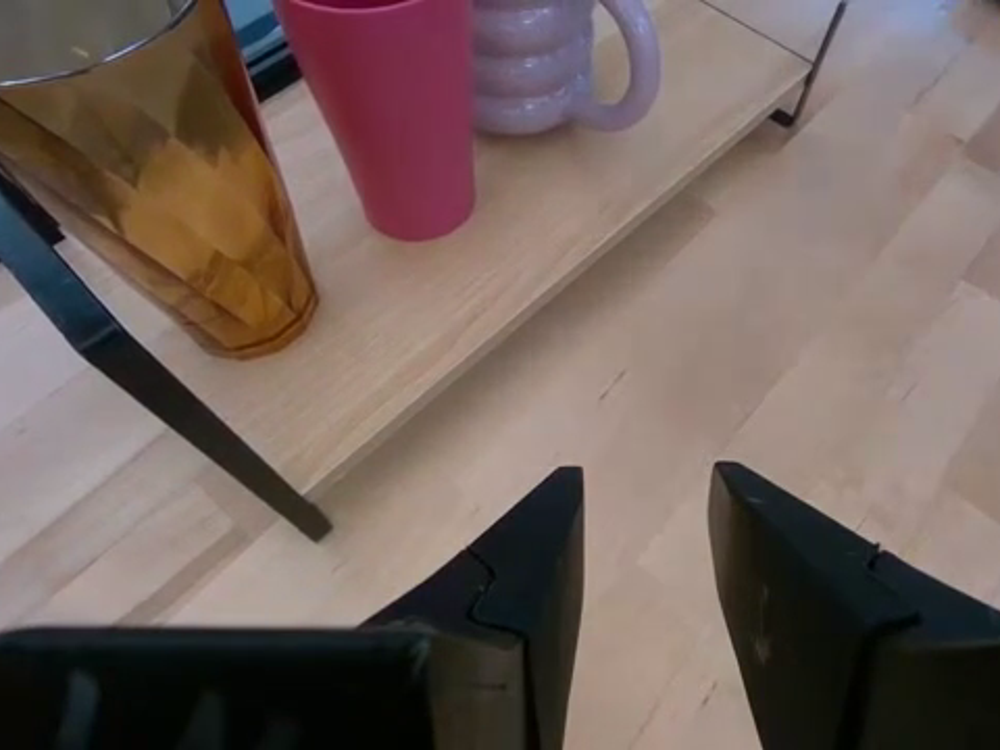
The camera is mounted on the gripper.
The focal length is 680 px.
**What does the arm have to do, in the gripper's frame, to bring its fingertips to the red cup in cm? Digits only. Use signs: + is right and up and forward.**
[-8, 9, 17]

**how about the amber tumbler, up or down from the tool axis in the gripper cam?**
up

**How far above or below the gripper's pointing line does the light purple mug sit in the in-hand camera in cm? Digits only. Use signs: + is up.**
9

